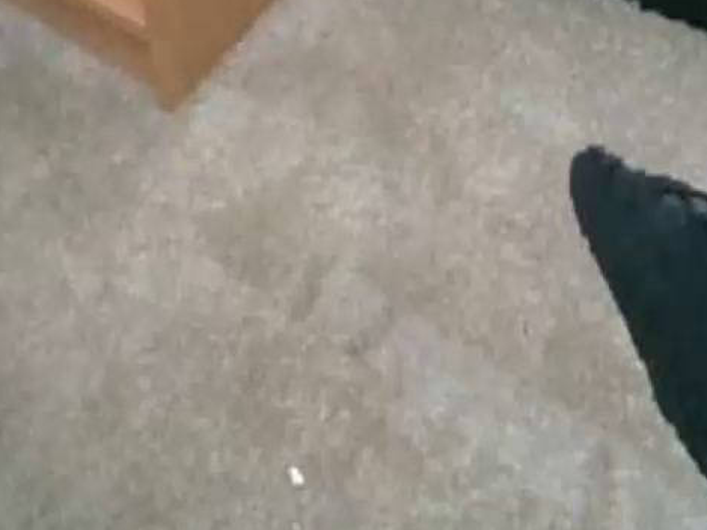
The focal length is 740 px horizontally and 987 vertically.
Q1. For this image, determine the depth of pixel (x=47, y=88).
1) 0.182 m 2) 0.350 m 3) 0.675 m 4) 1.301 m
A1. 3) 0.675 m

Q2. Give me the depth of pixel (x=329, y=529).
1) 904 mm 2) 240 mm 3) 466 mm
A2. 3) 466 mm

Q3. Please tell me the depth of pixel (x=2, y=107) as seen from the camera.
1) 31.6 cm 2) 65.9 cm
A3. 2) 65.9 cm

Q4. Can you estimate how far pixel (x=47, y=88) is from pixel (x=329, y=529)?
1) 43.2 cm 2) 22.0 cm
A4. 1) 43.2 cm

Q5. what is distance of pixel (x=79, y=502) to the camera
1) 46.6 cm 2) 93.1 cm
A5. 1) 46.6 cm

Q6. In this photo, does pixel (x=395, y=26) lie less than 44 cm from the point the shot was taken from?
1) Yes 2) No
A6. 2) No

